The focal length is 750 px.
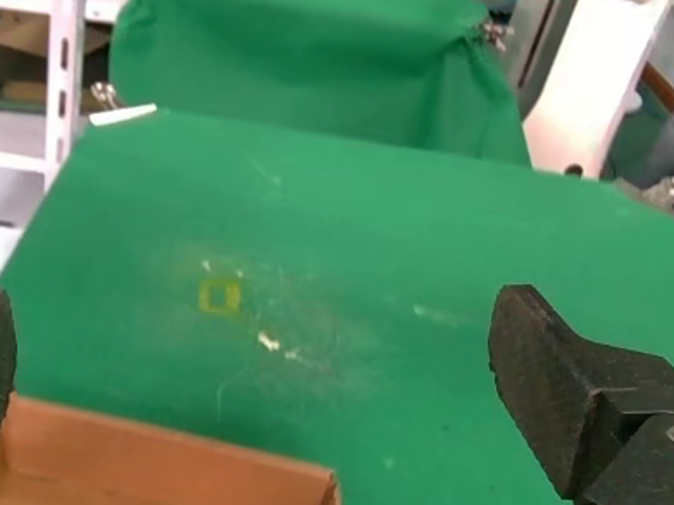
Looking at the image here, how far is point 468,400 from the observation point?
0.539 metres

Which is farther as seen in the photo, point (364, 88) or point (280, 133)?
point (364, 88)

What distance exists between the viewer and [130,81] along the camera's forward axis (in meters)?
1.285

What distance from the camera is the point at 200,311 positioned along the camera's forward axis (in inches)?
21.61

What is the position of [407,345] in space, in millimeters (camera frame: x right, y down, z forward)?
(49, 69, 570)

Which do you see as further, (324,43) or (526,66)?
(526,66)

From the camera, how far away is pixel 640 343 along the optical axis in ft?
2.088

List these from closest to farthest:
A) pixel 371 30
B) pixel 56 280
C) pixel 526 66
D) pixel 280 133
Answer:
pixel 56 280 → pixel 280 133 → pixel 371 30 → pixel 526 66

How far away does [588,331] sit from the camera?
2.075ft

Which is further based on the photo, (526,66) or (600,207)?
(526,66)

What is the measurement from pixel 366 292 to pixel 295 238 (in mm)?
82

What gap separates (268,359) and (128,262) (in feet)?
0.465

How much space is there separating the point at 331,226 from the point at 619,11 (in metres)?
1.352

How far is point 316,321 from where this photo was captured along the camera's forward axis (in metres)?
0.570

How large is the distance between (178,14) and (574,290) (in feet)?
2.771

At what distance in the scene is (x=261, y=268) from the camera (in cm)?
60.6

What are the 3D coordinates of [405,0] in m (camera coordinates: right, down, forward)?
(0.107, -0.413, 1.274)

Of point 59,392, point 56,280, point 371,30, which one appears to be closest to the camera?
point 59,392

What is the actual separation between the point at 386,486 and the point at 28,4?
3.899ft

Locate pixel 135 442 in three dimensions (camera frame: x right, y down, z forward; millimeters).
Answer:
(-107, 102, 388)

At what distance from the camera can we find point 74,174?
655 mm

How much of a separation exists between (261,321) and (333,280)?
8.4 cm

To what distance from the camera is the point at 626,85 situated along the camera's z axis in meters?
1.860
